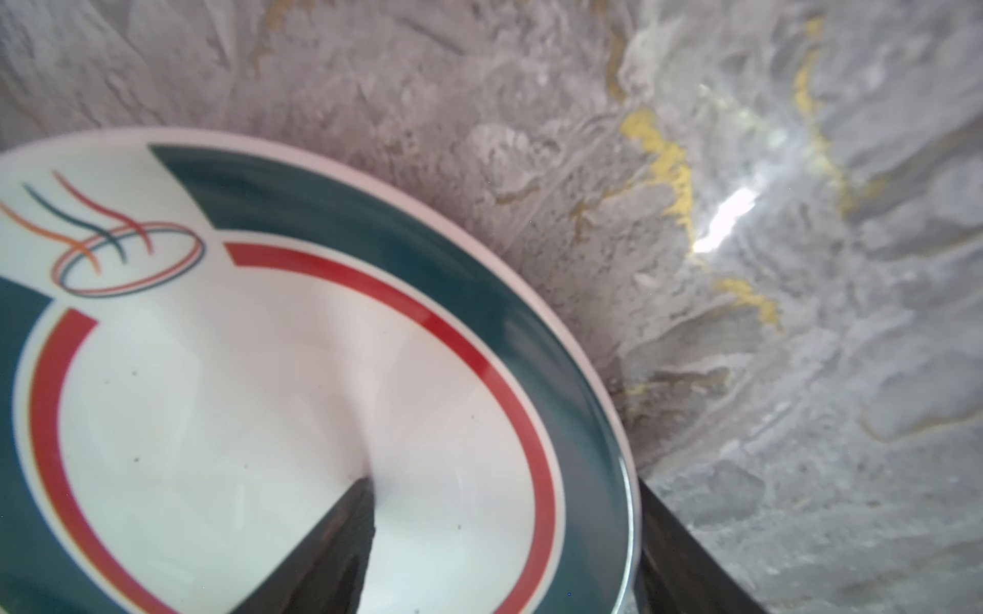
What lateral offset separates the white teal-rimmed plate at pixel (401, 342) from the gripper's fingertips?

20 mm to the left

Find the distance between the white teal-rimmed plate at pixel (401, 342) and the camera.

76 mm

wrist cam: the white teal-rimmed plate at pixel (401, 342) above or below the jaws' center line, how far

45 mm up

